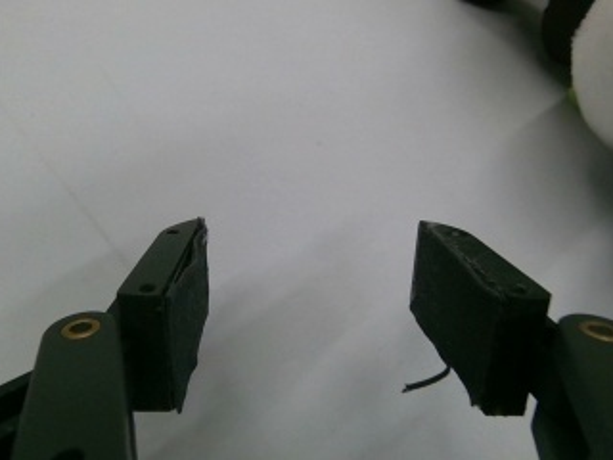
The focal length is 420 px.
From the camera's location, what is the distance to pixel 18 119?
14.0cm

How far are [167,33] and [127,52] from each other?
0.02 metres

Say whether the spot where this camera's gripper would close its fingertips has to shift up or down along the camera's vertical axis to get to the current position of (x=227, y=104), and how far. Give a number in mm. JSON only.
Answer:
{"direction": "up", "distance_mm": 57}

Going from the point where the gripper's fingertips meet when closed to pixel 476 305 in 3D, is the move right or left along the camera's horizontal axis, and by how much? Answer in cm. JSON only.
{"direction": "right", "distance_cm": 2.9}

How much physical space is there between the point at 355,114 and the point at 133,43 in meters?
0.10

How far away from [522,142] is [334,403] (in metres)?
0.14

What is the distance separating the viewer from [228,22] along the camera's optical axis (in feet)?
0.63

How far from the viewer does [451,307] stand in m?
0.09

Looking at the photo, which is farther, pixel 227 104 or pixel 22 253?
pixel 227 104

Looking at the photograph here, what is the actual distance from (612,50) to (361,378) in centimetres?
14.9

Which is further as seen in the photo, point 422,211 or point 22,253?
point 422,211

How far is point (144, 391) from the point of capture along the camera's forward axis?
7.1 cm

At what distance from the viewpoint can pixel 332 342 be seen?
4.88 inches

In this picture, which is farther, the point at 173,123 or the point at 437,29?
the point at 437,29

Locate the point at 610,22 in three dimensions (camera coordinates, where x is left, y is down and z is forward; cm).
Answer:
(-10.9, -7.5, 15.8)

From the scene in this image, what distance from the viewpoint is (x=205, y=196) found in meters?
0.14

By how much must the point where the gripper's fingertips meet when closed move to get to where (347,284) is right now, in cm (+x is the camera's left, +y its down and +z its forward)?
(-1.1, 1.1, 2.2)

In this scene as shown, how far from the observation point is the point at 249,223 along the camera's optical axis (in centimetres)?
13.9

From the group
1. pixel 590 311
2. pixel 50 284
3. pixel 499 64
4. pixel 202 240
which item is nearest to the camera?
pixel 202 240

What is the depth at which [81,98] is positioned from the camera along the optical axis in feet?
0.49

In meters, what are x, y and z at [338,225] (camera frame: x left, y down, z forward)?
(-0.011, -0.002, 0.146)

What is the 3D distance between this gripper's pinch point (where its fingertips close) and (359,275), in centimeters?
3.0

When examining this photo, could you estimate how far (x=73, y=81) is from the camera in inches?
6.08

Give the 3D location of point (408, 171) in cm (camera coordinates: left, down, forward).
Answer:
(-4.0, -2.3, 16.6)

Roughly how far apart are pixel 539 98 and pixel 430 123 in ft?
0.21

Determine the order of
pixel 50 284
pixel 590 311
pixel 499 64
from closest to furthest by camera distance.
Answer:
pixel 50 284
pixel 590 311
pixel 499 64

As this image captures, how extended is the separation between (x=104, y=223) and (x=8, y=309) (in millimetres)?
36
